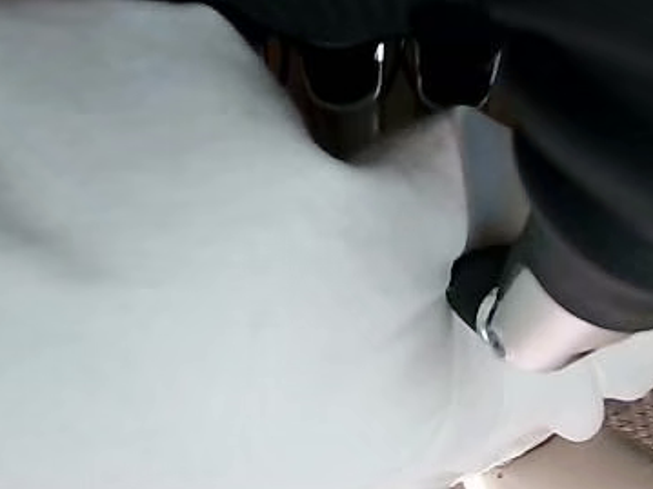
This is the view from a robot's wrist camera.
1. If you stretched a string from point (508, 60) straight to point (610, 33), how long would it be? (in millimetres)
16 mm
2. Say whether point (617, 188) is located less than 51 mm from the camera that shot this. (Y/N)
N
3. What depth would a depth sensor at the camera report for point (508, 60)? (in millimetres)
74 mm
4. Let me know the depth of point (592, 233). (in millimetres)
77 mm
